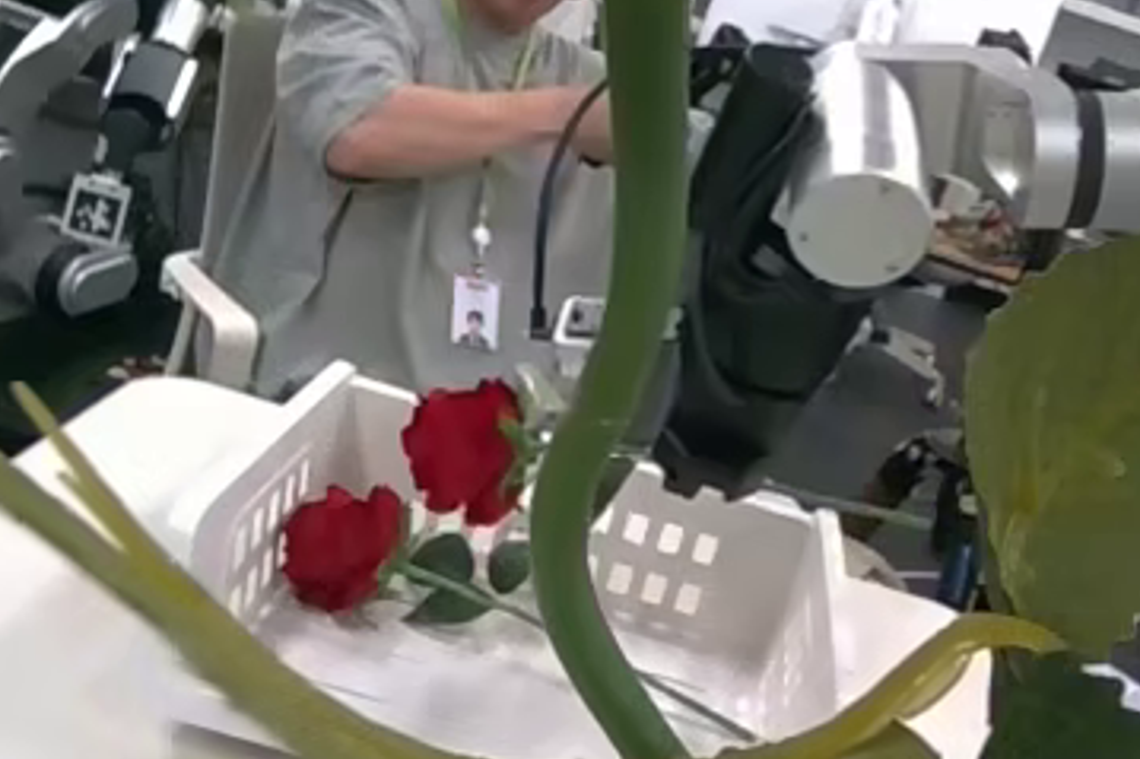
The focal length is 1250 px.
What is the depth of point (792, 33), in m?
2.75
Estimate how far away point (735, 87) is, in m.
0.57
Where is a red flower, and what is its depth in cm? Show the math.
Pixel: (455, 452)
Endpoints: (463, 392), (463, 509)
Apparent size = 509 - 392 = 117 px
True size ~ 6.9 cm
Depth = focal length * true size / apparent size = 1250 * 6.9 / 117 = 73.7 cm
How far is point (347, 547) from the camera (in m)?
0.75
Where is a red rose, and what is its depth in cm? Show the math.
Pixel: (338, 550)
Endpoints: (342, 487), (342, 608)
Apparent size = 608 - 487 = 121 px
True size ~ 7.4 cm
Depth = focal length * true size / apparent size = 1250 * 7.4 / 121 = 76.4 cm
